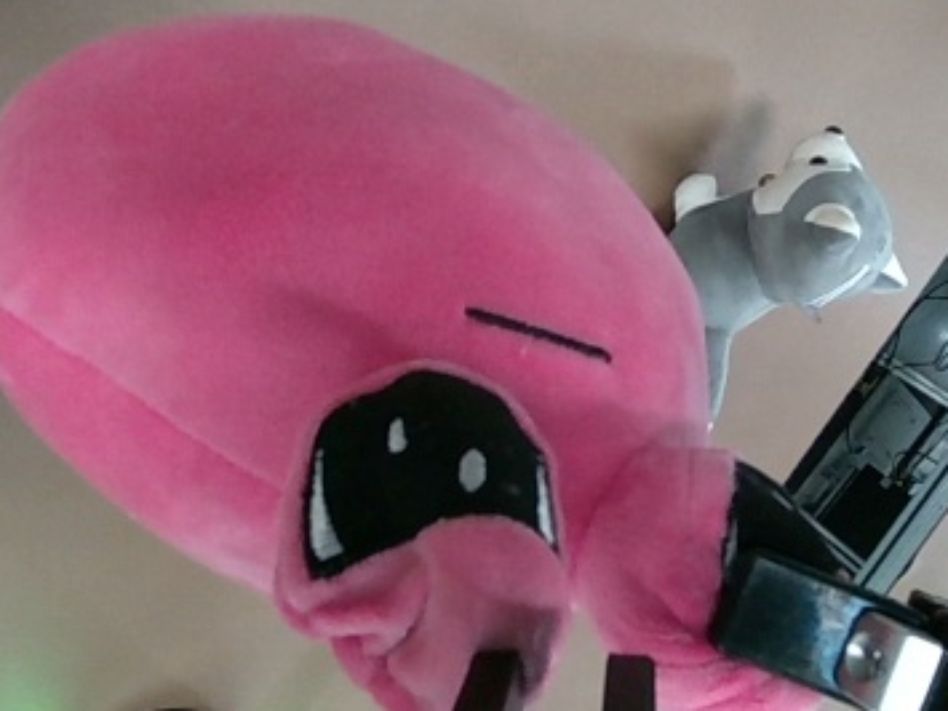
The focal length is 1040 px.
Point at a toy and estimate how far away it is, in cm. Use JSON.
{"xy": [273, 271], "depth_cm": 18.0}
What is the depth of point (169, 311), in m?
0.18
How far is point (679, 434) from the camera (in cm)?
22.7
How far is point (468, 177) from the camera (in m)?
0.20
